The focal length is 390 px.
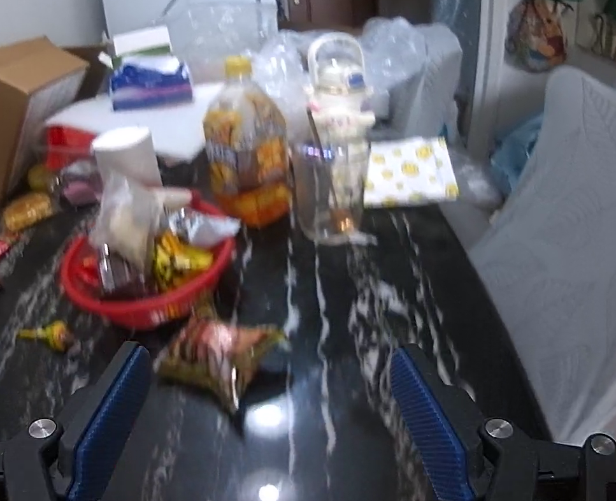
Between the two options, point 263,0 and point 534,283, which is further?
point 263,0

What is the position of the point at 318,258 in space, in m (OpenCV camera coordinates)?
(0.012, 0.009, 0.437)

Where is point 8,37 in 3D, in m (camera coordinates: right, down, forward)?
(-0.630, -0.459, 0.564)

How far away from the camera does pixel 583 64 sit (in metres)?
1.535

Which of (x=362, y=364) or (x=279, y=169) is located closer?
(x=362, y=364)

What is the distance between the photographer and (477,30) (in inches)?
65.01

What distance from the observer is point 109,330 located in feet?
1.153

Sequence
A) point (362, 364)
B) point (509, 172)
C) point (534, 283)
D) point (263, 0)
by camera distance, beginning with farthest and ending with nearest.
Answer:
point (509, 172) → point (263, 0) → point (534, 283) → point (362, 364)

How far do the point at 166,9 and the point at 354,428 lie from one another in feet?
3.632

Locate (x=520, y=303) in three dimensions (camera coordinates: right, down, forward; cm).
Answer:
(34.3, 8.5, 56.1)

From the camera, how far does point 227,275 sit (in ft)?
1.368

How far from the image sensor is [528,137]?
53.13 inches

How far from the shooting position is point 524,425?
0.266m

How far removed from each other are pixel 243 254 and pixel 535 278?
45.0cm

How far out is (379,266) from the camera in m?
0.426

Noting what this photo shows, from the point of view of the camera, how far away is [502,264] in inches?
24.38

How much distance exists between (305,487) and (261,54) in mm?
583

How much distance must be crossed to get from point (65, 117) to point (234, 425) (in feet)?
1.758

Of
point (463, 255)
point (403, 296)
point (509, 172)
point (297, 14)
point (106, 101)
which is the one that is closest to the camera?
point (403, 296)

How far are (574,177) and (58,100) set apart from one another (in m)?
0.863

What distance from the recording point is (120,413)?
86mm

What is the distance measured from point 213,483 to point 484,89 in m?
2.074

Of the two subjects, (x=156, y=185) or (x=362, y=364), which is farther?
(x=156, y=185)
